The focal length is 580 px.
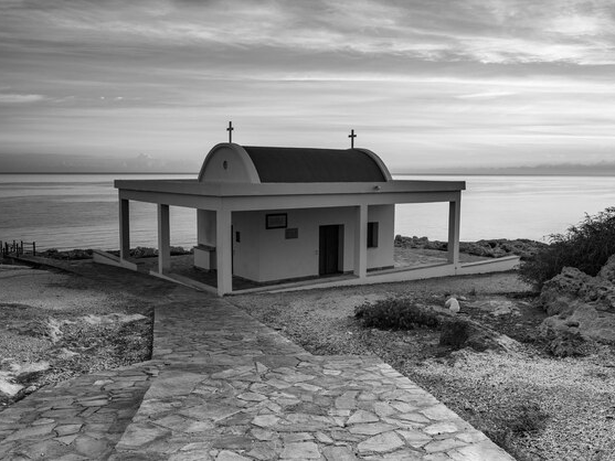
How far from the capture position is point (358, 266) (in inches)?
677

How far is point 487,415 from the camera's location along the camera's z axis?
22.2 ft

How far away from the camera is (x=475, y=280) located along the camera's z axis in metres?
18.8

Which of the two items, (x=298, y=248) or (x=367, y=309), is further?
(x=298, y=248)

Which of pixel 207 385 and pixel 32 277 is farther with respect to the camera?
pixel 32 277

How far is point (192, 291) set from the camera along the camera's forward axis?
15.0 meters

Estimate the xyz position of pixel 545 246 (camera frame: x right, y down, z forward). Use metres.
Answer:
(7.09, 0.48, 17.27)

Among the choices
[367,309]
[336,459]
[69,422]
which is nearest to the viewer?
[336,459]

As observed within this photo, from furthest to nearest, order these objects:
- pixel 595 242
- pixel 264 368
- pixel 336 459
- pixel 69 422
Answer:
pixel 595 242 → pixel 264 368 → pixel 69 422 → pixel 336 459

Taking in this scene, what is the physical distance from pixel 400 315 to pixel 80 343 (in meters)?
5.81

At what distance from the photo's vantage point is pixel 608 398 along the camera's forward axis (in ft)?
23.5

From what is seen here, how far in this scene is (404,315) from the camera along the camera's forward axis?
11.0 metres

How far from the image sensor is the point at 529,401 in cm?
713

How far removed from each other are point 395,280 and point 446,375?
10244 mm

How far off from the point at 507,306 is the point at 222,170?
9326 millimetres

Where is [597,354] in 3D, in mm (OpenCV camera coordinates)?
(4584, 1962, 9189)

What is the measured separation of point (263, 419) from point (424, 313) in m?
5.68

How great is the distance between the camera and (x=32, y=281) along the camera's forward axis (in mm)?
17009

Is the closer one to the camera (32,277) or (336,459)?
(336,459)

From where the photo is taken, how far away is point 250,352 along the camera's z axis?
8.94 m

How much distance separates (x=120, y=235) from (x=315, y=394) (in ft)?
49.9

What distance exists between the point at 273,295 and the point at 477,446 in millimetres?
9619

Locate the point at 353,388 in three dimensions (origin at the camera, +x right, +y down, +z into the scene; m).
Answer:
(0.58, 1.99, 7.26)
